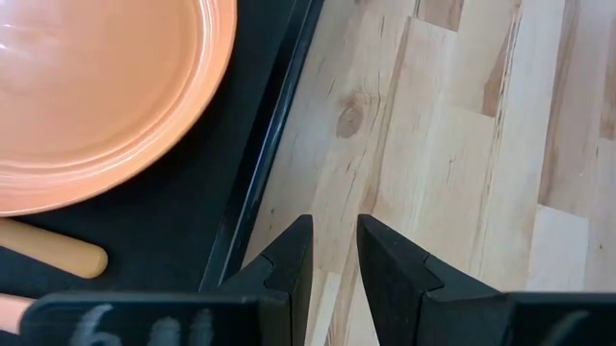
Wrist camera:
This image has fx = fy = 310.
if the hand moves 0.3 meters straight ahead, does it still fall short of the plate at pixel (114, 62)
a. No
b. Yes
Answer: a
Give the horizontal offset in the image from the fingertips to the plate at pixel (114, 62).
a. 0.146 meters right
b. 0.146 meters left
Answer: b
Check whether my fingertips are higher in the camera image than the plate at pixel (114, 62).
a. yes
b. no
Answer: b
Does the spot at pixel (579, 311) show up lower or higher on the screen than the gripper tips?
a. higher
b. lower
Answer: b
